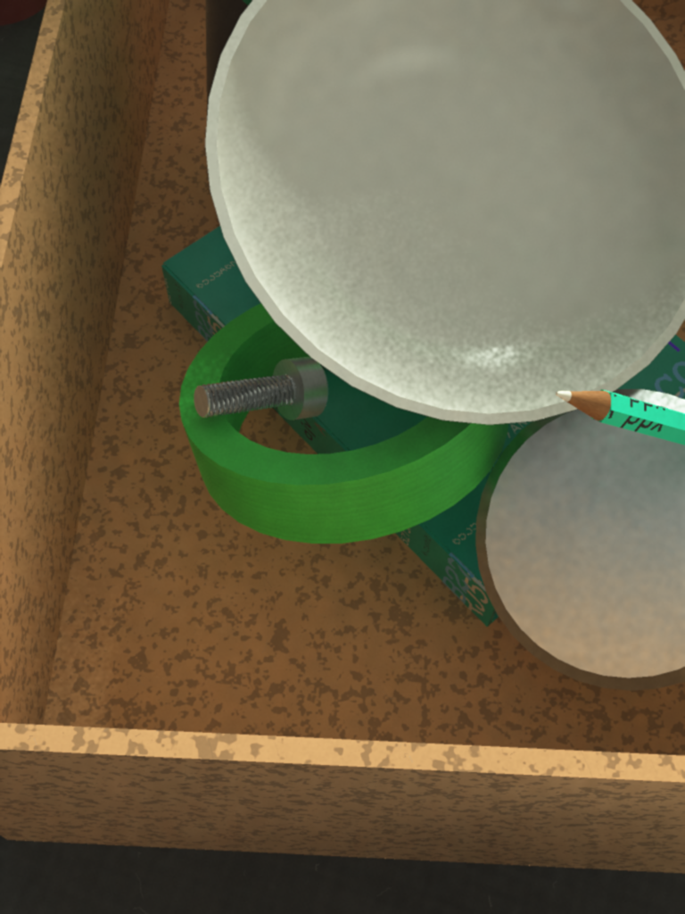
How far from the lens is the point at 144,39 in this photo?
1.513ft

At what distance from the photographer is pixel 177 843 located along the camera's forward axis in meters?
0.331

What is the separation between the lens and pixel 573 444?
0.316 meters

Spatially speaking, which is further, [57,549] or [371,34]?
[57,549]

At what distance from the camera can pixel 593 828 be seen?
28.1 centimetres

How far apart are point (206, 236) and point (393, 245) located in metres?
0.109

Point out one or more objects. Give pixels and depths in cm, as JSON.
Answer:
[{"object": "bowl", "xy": [457, 194], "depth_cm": 34.1}]

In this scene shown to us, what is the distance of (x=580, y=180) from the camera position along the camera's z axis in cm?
34.8

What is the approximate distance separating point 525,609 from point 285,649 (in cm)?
8.8

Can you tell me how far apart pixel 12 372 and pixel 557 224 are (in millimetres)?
171

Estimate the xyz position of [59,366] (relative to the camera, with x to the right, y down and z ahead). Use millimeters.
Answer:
(-90, -29, 354)

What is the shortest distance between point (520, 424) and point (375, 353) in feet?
0.274

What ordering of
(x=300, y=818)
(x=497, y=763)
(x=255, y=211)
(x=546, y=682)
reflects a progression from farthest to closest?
(x=546, y=682), (x=255, y=211), (x=300, y=818), (x=497, y=763)

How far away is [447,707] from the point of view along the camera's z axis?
35.7 centimetres

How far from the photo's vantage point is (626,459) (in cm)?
31.0

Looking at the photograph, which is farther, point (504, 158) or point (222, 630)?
point (222, 630)

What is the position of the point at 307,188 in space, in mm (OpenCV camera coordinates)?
(-10, -80, 330)

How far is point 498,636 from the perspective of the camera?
0.369 m
